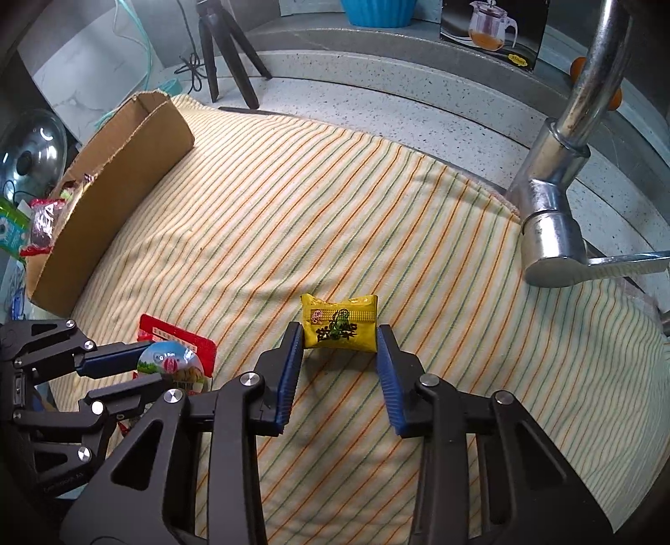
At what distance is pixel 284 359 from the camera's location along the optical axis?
0.296 feet

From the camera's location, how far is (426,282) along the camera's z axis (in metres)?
0.138

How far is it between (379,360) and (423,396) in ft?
0.120

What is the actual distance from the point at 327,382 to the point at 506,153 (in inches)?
11.01

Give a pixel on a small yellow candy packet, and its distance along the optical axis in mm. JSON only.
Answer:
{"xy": [340, 323], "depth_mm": 117}

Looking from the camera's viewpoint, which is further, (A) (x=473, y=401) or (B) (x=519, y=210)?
(B) (x=519, y=210)

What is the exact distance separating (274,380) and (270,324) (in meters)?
0.062

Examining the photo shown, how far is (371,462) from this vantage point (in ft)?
0.340

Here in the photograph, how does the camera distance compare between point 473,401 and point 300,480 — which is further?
point 300,480

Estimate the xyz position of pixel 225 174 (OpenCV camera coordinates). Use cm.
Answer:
(-9.4, -7.7, 19.5)

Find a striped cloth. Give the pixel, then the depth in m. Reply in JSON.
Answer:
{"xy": [335, 201], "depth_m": 0.169}

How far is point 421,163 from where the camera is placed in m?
0.171

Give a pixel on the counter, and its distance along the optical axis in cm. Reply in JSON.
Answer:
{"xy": [377, 105], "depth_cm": 26.5}

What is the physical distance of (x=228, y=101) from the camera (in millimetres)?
318

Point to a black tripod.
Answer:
[226, 55]

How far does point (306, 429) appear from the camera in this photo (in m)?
0.115

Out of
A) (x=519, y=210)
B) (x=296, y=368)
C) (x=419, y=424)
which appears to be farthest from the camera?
(x=519, y=210)

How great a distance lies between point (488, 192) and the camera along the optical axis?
6.10 inches

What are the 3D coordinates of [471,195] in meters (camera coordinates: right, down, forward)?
(0.093, -0.048, 0.157)

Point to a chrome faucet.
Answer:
(557, 180)

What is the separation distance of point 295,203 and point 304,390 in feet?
0.385

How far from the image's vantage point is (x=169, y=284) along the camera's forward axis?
6.21 inches
